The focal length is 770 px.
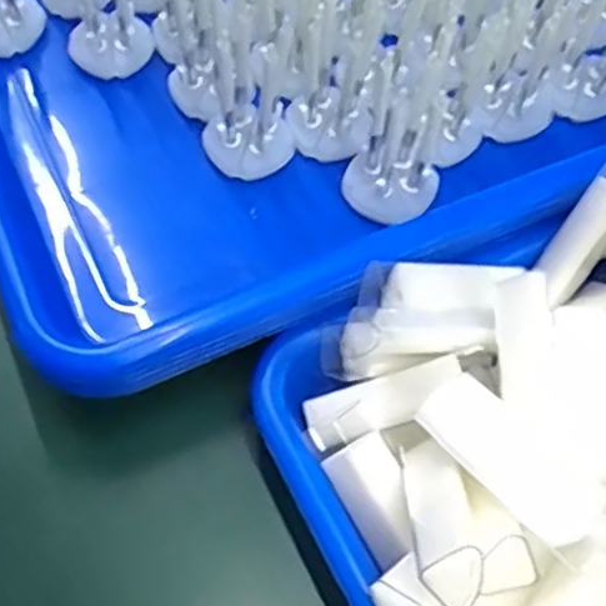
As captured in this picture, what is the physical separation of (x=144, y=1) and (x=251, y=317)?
19.3 cm

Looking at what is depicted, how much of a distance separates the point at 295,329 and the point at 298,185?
0.240 feet

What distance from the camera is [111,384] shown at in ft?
0.849

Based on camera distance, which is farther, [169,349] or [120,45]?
[120,45]

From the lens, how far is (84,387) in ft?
0.846

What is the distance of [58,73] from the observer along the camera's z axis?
35.5cm

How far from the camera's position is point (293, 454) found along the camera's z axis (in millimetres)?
263

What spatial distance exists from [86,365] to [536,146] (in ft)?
0.719

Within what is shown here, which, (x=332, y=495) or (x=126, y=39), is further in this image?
(x=126, y=39)

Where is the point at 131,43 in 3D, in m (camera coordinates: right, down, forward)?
(-0.079, -0.119, 0.342)

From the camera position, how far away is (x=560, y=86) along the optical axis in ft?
1.130

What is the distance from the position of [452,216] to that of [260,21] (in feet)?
0.403

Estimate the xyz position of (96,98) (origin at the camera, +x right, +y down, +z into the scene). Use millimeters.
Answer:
(-98, -97, 353)

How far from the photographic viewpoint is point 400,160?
31.8 centimetres

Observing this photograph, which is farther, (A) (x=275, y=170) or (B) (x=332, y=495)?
(A) (x=275, y=170)

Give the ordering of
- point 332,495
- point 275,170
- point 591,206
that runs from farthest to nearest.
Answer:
point 275,170, point 591,206, point 332,495

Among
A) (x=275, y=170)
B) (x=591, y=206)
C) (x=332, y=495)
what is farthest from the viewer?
(x=275, y=170)

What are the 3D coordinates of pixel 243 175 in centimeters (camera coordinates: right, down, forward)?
(-2.6, -5.4, 32.0)

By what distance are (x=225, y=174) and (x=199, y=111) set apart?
0.120 feet

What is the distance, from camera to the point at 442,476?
246mm

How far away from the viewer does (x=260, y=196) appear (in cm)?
32.1

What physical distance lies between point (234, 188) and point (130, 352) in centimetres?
9.7

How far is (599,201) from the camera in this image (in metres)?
0.289
